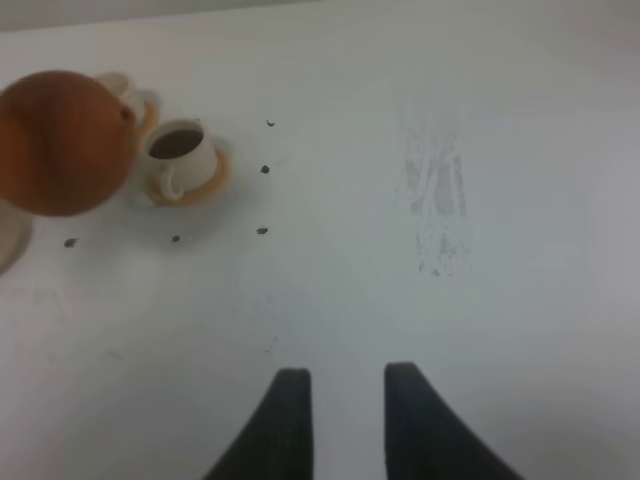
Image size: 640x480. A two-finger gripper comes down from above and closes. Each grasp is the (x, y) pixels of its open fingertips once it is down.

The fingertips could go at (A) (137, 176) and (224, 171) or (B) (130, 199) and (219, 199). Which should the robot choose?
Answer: A

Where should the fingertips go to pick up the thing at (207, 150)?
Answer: [[136, 181], [227, 150]]

